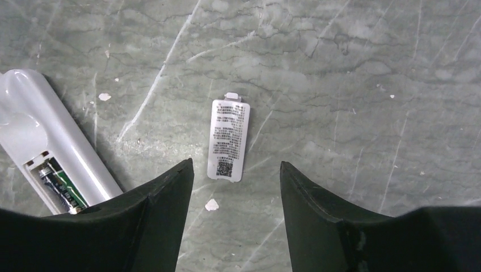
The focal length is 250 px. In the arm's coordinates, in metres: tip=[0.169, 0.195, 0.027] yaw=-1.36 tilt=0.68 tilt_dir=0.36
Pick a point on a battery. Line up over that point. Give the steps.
Battery: at (54, 178)
Where the gripper would land: (239, 158)
Gap right in the image ~ -0.121 m
Gap up in the image ~ -0.013 m
Image right, in the arm's axes = (cos(yaw), sin(yaw)) = (cos(-1.36), sin(-1.36)) = (0.209, -0.978)
Image up, in the arm's axes = (-sin(yaw), cos(yaw)) = (0.978, 0.209)
Move = gap right * image right + gap up * image up = -0.121 * (0.209, -0.978) + (-0.013) * (0.978, 0.209) = (-0.038, 0.116) m
New position = tip + move = (0.169, 0.195) + (-0.038, 0.116) = (0.131, 0.311) m
Length of the move = sqrt((-0.038)**2 + 0.116**2) = 0.122 m
Lined up before moving (within 0.02 m)? 0.122 >= 0.02, so no
